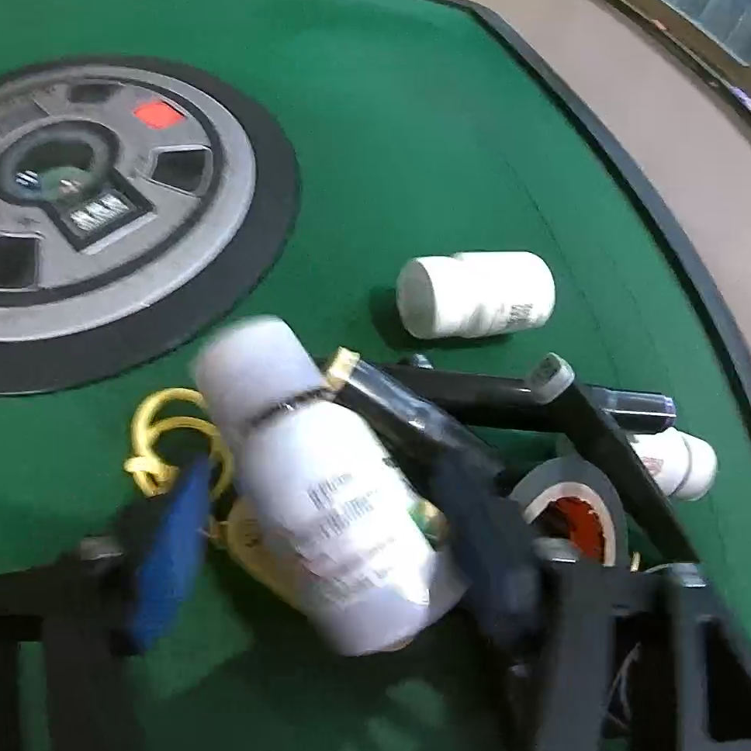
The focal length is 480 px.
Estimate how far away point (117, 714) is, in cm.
4.0
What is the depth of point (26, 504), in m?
0.114
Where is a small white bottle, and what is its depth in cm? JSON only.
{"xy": [330, 500], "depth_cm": 9.1}
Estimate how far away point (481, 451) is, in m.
0.123
